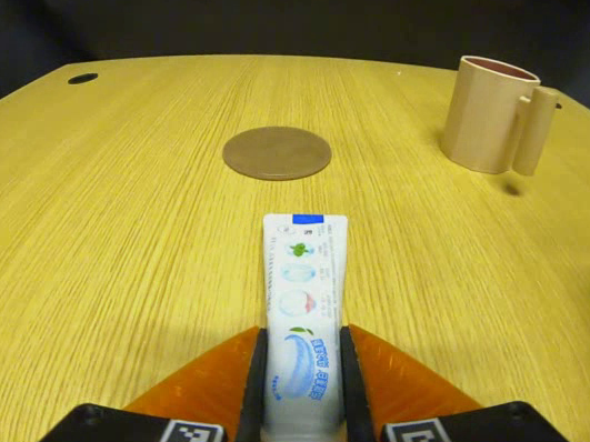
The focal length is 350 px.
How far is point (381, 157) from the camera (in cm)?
30.0
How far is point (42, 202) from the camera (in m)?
0.218
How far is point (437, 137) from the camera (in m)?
0.343
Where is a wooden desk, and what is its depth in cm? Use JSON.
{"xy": [45, 228], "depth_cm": 19.7}
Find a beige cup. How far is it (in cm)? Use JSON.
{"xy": [486, 116], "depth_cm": 26.1}
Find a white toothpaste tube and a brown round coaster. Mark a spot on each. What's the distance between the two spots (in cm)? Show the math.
White toothpaste tube: at (302, 305), depth ≈ 14.1 cm
Brown round coaster: at (277, 152), depth ≈ 29.3 cm
Offset in the image plane ≈ 9.3 cm
Depth offset = 29.3 - 14.1 = 15.2 cm
Distance = sqrt(offset in the image plane^2 + depth offset^2) = sqrt(9.3^2 + 15.2^2) = 17.8 cm
